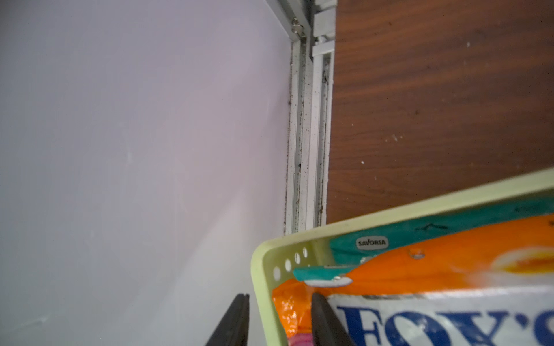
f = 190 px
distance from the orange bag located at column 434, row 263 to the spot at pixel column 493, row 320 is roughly 2.2 centimeters
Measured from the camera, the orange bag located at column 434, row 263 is 8.1 centimeters away.
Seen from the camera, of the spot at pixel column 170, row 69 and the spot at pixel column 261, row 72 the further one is the spot at pixel column 261, row 72.
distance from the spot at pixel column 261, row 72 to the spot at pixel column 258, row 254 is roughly 15.8 centimeters
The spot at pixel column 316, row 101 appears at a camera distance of 20.8 centimeters.
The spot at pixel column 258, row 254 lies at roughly 12.8 centimeters from the camera.
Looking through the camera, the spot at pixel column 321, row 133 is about 21.0 centimeters away.
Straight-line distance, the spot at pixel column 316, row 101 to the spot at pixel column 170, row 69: 14.1 centimeters.
